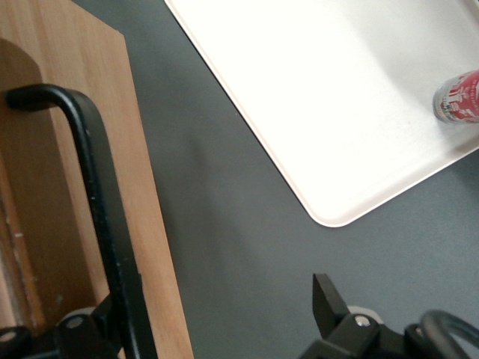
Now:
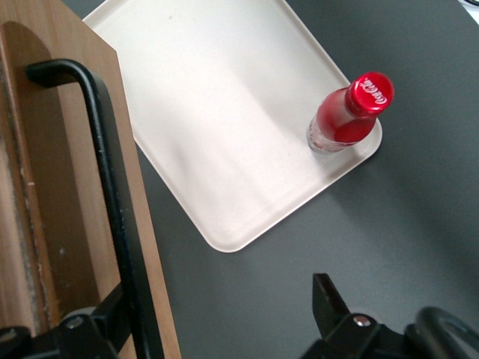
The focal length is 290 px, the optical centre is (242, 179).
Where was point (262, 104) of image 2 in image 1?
[382, 63]
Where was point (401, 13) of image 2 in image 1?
out of view
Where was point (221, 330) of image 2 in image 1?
hidden
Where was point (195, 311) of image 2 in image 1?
[289, 284]
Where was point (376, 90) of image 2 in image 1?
out of view
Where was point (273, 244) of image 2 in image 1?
[380, 222]
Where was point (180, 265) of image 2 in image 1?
[276, 238]
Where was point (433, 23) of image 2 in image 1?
out of view
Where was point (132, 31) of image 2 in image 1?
out of view
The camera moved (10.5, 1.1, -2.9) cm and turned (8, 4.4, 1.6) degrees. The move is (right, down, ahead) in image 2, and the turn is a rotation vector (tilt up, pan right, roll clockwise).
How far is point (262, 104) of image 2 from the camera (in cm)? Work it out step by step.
In image 1: (382, 63)
Lens distortion: small
Without the rotation = (382, 63) rotated by (-8, -4.4, -1.6) degrees = (348, 107)
Shift in x = 348 - 262 = 86 px
Pixels from centre = 348 - 242 = 106 px
Depth = (focal length * move right - pixels from centre * move ahead) / shift = (290 * 10.5 - 106 * (-2.9)) / 86 = (3045 - (-307.4)) / 86 = 3352.4 / 86 = 39.0 cm
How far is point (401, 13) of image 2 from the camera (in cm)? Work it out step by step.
In image 1: out of view, so can't triangulate
Depth by eye ~ 36.4 cm
